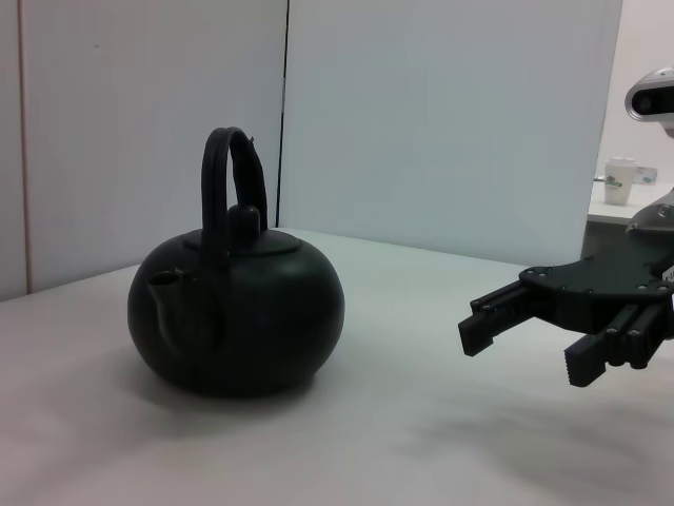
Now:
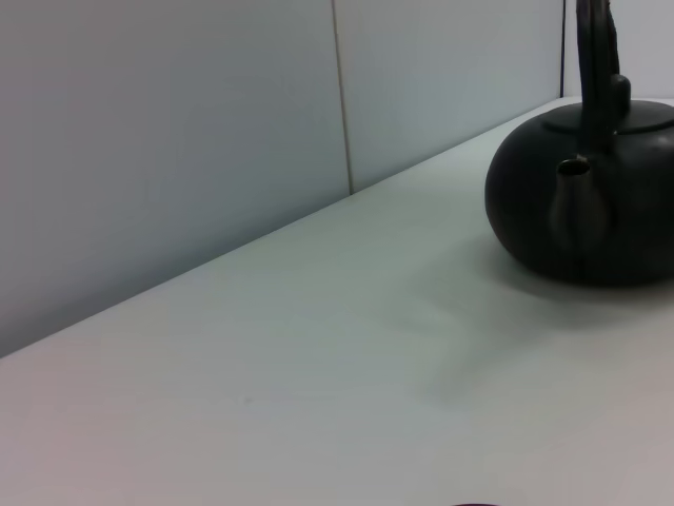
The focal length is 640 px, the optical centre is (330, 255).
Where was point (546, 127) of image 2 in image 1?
[184, 244]
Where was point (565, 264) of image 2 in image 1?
[184, 373]
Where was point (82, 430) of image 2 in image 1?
out of view
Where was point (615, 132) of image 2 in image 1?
[228, 253]
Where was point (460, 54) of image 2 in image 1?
[169, 174]
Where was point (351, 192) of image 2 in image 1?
[27, 292]
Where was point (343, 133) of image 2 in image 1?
[22, 231]
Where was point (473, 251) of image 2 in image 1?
[121, 360]
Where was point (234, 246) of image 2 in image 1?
out of view
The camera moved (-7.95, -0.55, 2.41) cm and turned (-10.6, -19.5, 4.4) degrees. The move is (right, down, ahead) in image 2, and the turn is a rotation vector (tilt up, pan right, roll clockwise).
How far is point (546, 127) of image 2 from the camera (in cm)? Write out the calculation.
Same point in image 1: (184, 244)
Lens distortion: small
With the camera's turn undone = (184, 244) rotated by (10.6, 19.5, -4.4) degrees = (399, 127)
Disparity in x = 399 - 546 = -147 px
Pixels from centre = 399 - 330 = 69 px
Depth = (focal length * move right - pixels from centre * move ahead) / disparity = (640 * (-7.95) - 69 * 2.41) / (-147) = (-5088 - 166.29) / (-147) = -5254.29 / (-147) = 35.7 cm
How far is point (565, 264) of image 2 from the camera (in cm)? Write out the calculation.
Same point in image 1: (184, 373)
Lens distortion: small
With the camera's turn undone = (184, 373) rotated by (10.6, 19.5, -4.4) degrees = (410, 253)
Disparity in x = 410 - 565 = -155 px
Pixels from centre = 410 - 330 = 80 px
Depth = (focal length * move right - pixels from centre * move ahead) / disparity = (640 * (-7.95) - 80 * 2.41) / (-155) = (-5088 - 192.8) / (-155) = -5280.8 / (-155) = 34.1 cm
